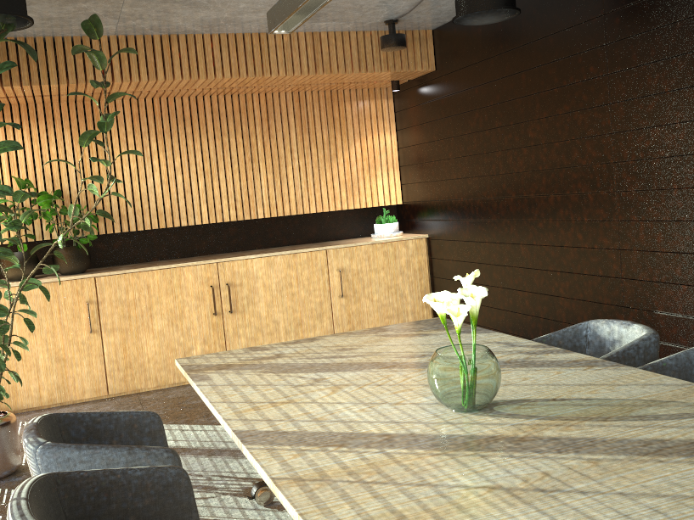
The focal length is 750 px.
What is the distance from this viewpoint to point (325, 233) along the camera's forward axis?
9147 mm

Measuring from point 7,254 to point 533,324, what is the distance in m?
4.48

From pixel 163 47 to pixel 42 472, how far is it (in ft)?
16.2

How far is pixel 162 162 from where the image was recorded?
822 cm

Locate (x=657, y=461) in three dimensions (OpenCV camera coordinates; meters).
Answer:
(0.95, 0.62, 2.35)

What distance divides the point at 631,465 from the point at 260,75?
5.90 metres

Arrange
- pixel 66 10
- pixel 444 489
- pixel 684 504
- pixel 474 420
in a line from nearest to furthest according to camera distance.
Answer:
pixel 684 504 → pixel 444 489 → pixel 474 420 → pixel 66 10

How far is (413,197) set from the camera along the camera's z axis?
29.5 feet

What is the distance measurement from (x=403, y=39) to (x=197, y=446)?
428cm

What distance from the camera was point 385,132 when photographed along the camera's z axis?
30.0ft

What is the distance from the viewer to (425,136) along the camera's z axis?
335 inches

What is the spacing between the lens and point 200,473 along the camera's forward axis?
17.1 ft

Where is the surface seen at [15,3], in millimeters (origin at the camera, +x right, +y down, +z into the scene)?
(-1977, -1531, 4420)

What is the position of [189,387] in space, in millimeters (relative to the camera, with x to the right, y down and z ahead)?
(-1616, 1309, 7741)

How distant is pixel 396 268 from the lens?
862 centimetres

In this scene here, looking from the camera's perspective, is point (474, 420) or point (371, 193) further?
point (371, 193)

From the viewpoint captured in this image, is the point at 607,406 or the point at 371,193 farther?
the point at 371,193

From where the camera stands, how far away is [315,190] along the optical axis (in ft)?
29.1

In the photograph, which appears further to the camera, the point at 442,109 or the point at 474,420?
the point at 442,109

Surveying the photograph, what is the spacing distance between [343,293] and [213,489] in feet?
12.4

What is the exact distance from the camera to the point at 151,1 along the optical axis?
5901mm

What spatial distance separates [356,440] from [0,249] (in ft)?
11.2

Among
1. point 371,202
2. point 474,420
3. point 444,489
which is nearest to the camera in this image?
point 444,489
